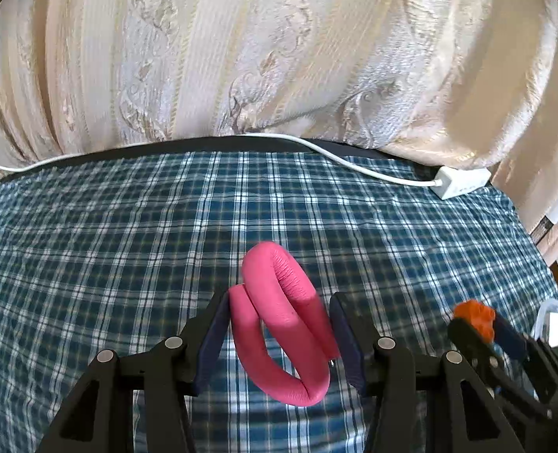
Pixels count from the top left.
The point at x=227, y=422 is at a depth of 0.11 m.
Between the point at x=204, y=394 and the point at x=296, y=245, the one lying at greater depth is the point at x=296, y=245.
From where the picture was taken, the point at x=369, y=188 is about 0.29 m away.
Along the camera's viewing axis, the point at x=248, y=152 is 0.32 m out.
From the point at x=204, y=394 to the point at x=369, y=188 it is 0.28 m.
